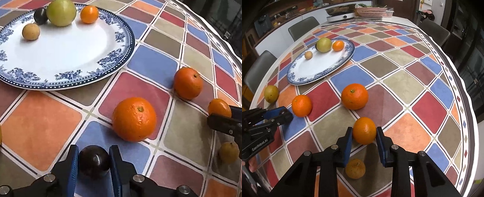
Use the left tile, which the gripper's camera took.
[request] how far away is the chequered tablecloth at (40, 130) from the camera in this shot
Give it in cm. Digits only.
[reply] 12.6
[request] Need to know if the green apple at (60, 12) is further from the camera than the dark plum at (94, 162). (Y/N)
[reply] Y.
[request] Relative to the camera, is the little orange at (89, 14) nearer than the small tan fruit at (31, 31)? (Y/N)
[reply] N.
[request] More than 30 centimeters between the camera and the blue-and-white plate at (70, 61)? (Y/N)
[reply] N.
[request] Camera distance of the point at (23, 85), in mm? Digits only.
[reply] 133
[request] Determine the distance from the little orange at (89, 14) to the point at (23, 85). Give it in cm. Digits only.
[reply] 15.8
